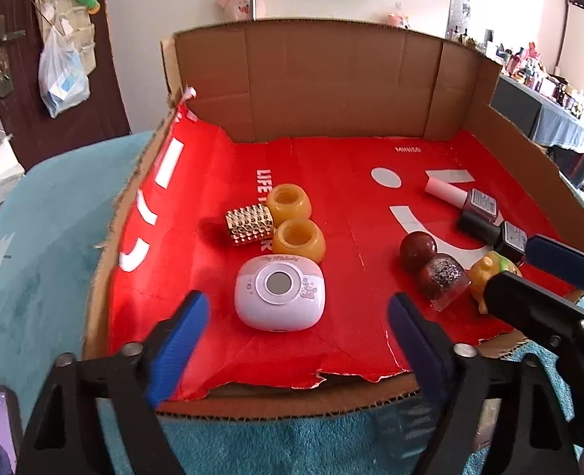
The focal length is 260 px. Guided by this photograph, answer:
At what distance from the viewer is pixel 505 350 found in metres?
0.10

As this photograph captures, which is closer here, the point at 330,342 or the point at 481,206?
the point at 330,342

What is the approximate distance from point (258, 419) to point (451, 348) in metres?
0.08

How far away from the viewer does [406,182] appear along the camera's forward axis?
24.3 centimetres

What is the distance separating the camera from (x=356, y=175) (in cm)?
24.4

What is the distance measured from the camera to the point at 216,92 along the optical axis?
232 mm

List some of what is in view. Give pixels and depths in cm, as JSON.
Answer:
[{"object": "studded cylinder", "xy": [249, 224], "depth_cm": 17.4}, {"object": "red liner", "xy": [342, 190], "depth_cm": 22.9}]

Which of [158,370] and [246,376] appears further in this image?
[246,376]

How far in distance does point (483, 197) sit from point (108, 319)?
0.965 ft

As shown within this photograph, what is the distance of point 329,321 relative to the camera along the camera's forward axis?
0.15 m

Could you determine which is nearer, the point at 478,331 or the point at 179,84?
the point at 478,331

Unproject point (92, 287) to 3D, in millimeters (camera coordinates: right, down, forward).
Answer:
(-90, 24, 93)

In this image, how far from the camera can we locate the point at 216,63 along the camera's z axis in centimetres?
20.8

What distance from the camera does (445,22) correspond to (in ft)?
2.98

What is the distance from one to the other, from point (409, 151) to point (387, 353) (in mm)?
240

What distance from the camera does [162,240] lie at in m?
0.16

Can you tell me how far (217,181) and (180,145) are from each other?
0.05 meters

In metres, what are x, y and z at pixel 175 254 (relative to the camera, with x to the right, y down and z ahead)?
(-0.074, 0.011, 0.157)
